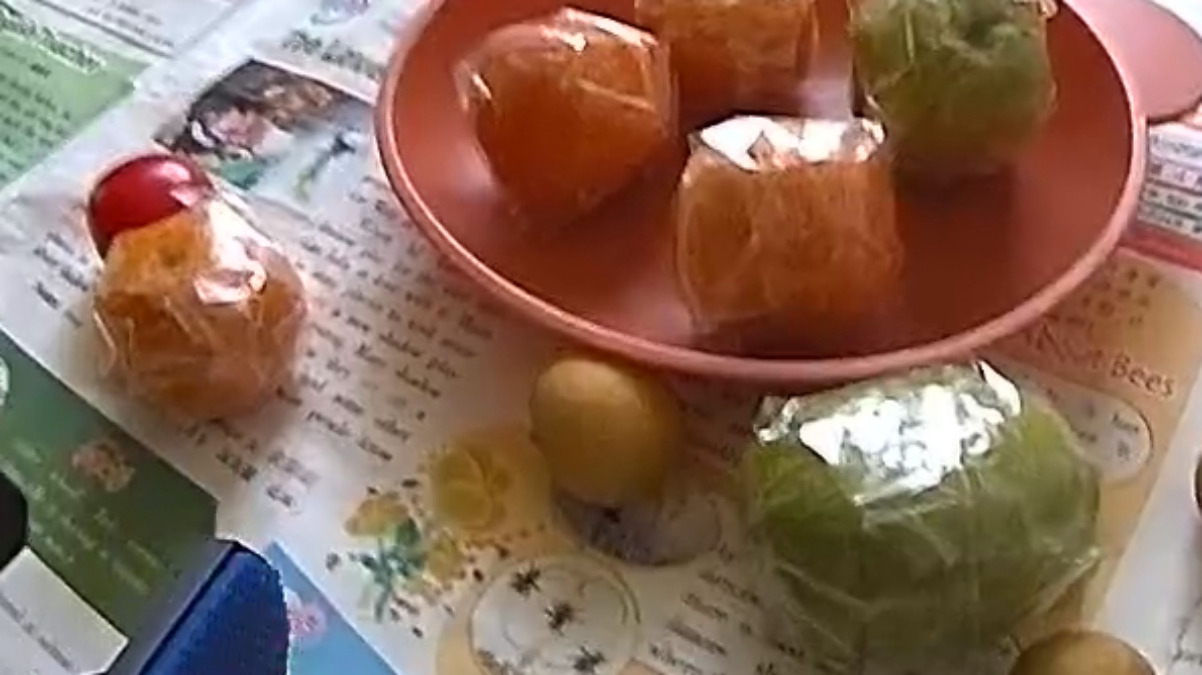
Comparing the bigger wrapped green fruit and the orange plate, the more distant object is the orange plate.
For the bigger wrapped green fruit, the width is two inches.
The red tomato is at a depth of nine inches.
